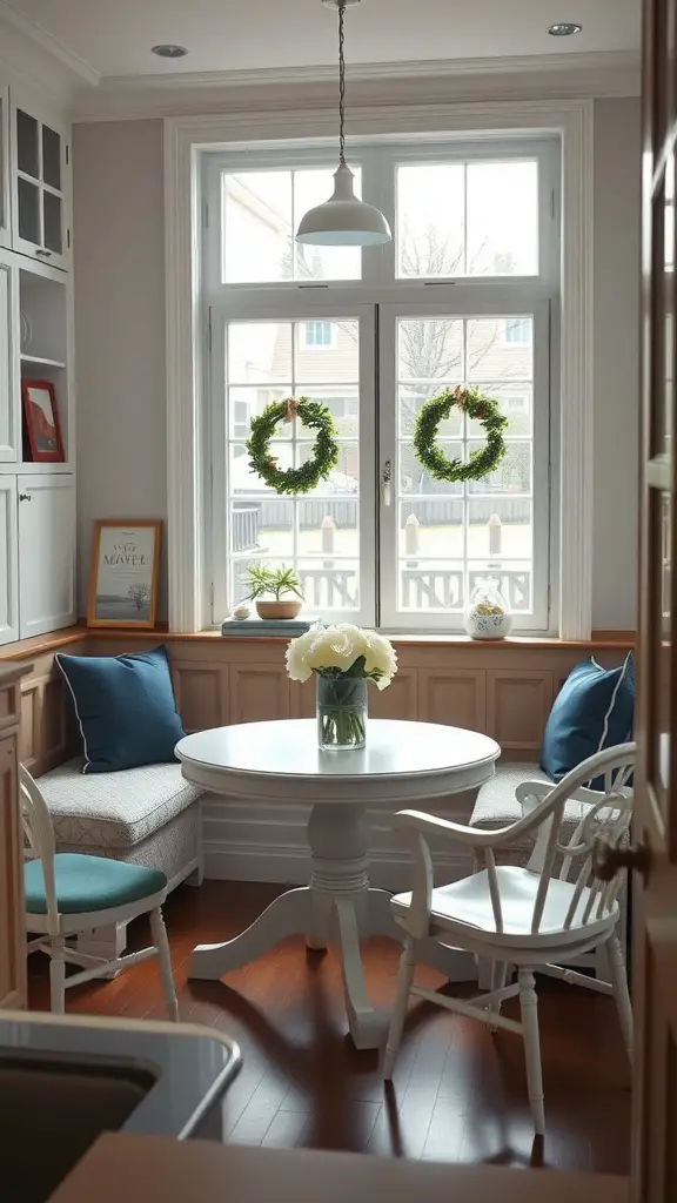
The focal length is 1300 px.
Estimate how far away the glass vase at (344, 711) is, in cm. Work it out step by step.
Opposite edges: (336, 673), (336, 750)
Physical span ≈ 22.3 cm
Span in pixels = 750 − 673 = 77 px
Depth = focal length × physical span ÷ span in pixels = 1300 × 22.3 ÷ 77 = 376.5 cm
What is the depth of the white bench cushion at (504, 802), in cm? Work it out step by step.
Opposite edges: (471, 826), (537, 765)
Physical span ≈ 29.9 cm
Span in pixels = √((537 − 471)² + (826 − 765)²) = 90 px
Depth = focal length × physical span ÷ span in pixels = 1300 × 29.9 ÷ 90 = 431.9 cm
